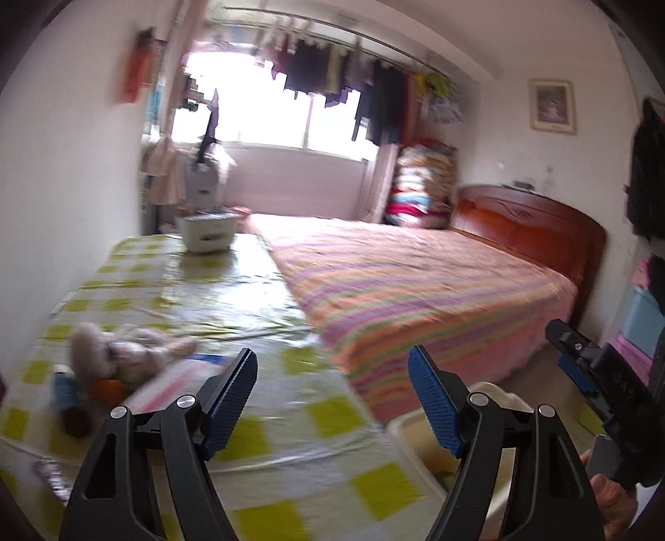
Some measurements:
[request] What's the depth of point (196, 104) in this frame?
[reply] 1.37m
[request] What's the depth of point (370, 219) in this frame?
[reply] 2.98m
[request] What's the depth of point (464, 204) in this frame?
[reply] 2.36m
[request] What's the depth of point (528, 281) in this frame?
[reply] 1.07m
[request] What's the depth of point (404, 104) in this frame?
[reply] 2.16m
